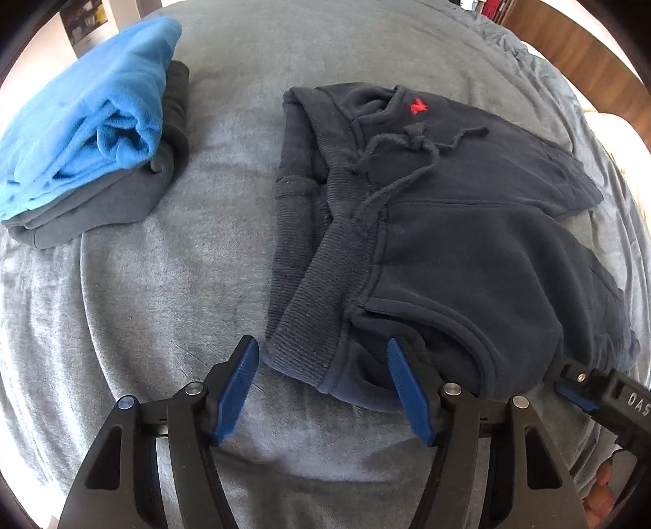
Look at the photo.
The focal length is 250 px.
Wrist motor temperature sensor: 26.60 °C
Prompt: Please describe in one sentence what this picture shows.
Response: The picture shows black grippers with blue tips in front of a dark garment with a drawstring and a small red emblem, beside a stack of folded blue and dark grey fabric on a grey covering.

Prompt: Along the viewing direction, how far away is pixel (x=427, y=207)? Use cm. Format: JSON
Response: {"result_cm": 14.1}

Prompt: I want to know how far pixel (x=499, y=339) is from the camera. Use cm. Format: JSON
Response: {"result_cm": 9.9}

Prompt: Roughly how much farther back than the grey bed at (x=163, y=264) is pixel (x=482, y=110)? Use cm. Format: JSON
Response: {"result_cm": 7.0}

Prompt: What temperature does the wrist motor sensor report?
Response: The wrist motor sensor reports a temperature of 26.60 °C.

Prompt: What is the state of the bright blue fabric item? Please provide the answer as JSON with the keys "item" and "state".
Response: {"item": "bright blue fabric item", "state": "folded"}

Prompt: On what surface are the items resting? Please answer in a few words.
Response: A soft grey fabric covering

